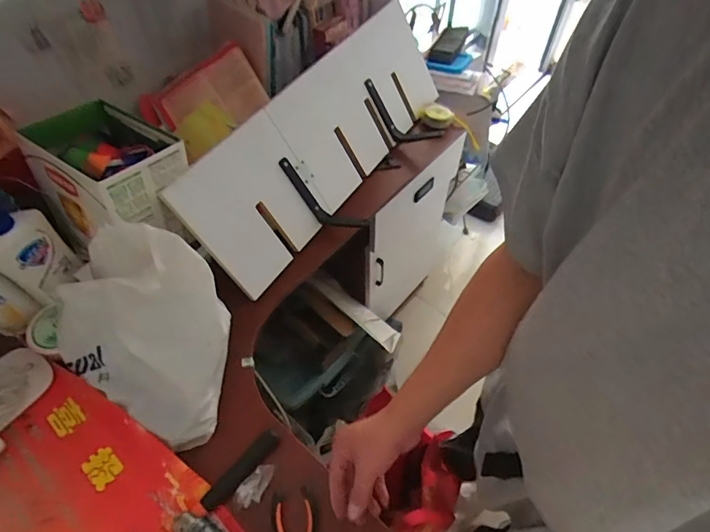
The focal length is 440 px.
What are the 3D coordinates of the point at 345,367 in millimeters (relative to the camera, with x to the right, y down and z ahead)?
(-28, 289, 1266)

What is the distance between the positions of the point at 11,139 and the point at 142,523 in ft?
2.075

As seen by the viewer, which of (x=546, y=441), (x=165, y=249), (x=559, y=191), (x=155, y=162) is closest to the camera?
(x=559, y=191)

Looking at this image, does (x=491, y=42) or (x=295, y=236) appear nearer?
(x=295, y=236)

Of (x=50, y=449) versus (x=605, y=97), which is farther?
(x=50, y=449)

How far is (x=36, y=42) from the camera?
729mm

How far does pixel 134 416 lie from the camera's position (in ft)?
2.103

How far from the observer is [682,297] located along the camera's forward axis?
0.818 feet

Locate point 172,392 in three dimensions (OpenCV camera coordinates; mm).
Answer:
(-253, 175, 615)

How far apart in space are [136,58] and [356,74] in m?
0.440

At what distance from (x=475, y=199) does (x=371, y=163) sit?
1.997 feet

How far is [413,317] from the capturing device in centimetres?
169.0

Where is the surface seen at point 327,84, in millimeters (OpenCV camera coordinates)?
(-52, -343, 838)

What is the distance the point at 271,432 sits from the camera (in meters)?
0.650

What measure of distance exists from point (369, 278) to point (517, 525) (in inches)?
27.83

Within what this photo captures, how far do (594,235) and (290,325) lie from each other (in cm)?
95.6

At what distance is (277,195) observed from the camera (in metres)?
0.817

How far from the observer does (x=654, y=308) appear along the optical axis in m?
0.270

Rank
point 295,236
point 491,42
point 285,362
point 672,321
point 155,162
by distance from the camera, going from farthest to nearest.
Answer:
point 491,42, point 285,362, point 295,236, point 155,162, point 672,321

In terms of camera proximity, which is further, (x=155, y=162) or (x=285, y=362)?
(x=285, y=362)

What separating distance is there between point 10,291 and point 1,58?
40.3 cm

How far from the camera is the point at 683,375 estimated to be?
0.260 metres

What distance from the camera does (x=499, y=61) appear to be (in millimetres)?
2320
